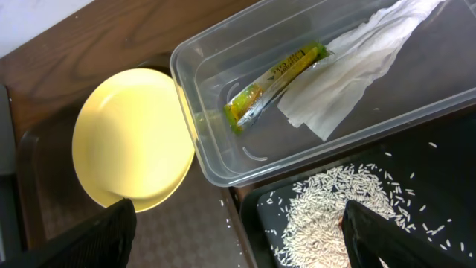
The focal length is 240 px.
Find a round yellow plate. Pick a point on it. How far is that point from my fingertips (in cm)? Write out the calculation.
Where the fingertips would meet: pixel (235, 221), depth ≈ 9.5 cm
Round yellow plate: pixel (132, 146), depth ≈ 32.6 cm
Ahead = object depth − fingertip depth = 32.6 − 9.5 = 23.1 cm
Right of the fingertips ≈ -13.9 cm
Down from the fingertips ≈ -1.6 cm
Total distance = √(ahead² + right² + down²) = √(23.1² + (-13.9)² + (-1.6)²) = 27.0 cm
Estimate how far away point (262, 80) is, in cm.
27.4
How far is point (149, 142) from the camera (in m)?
0.320
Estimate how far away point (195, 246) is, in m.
0.286
